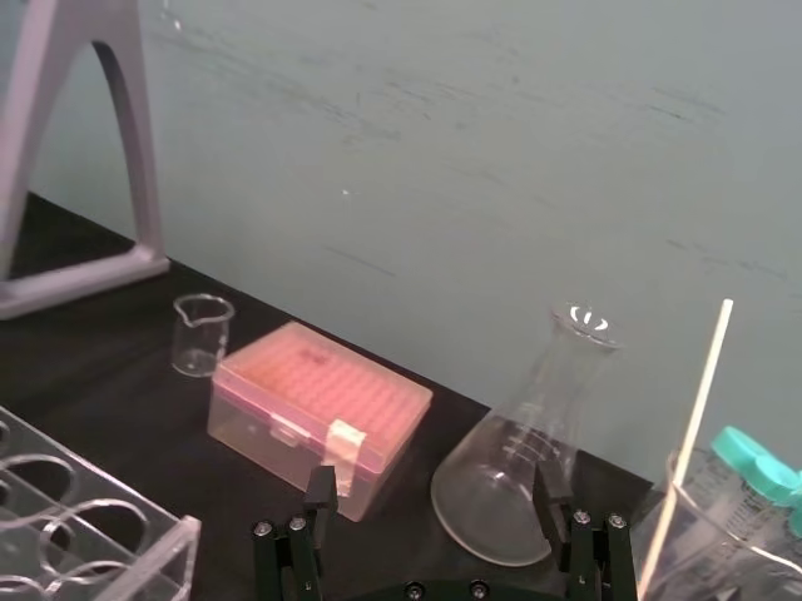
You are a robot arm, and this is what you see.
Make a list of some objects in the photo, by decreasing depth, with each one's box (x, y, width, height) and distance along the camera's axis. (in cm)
1. small glass beaker: [172, 293, 62, 84], 33.5 cm
2. glass erlenmeyer flask: [431, 304, 188, 262], 30.1 cm
3. light purple plastic stand: [0, 0, 169, 319], 29.7 cm
4. pink pipette tip box: [208, 323, 224, 198], 28.6 cm

